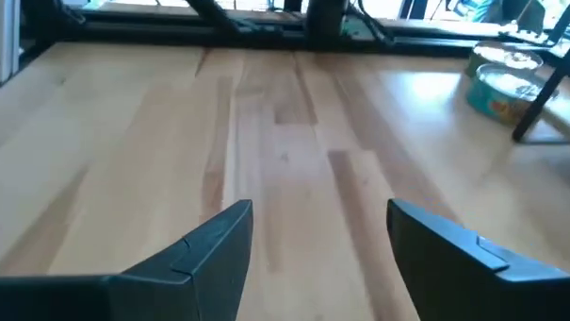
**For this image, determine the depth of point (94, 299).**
1.4 in

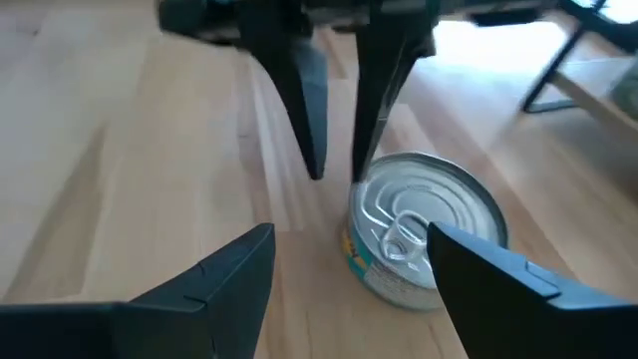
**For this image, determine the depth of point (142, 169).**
8.0 in

